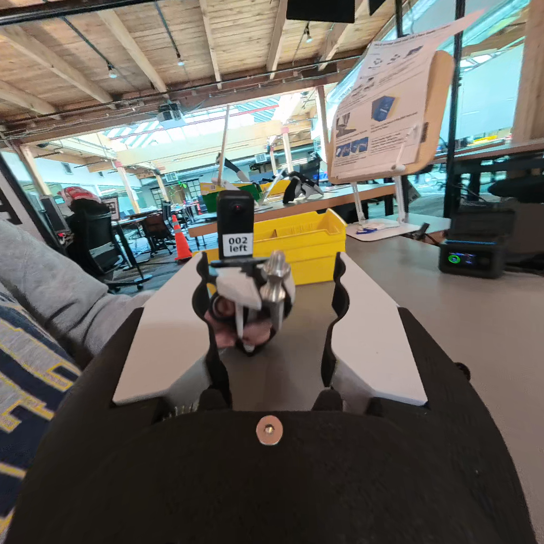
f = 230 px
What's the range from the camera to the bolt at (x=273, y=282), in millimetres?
150 millimetres
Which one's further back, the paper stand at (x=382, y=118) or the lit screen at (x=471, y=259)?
the paper stand
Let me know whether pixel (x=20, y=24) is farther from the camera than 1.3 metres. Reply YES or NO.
YES
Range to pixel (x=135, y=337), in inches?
3.0 inches
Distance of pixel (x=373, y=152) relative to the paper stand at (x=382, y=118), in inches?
3.0 inches
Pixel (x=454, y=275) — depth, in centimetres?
36.1 centimetres
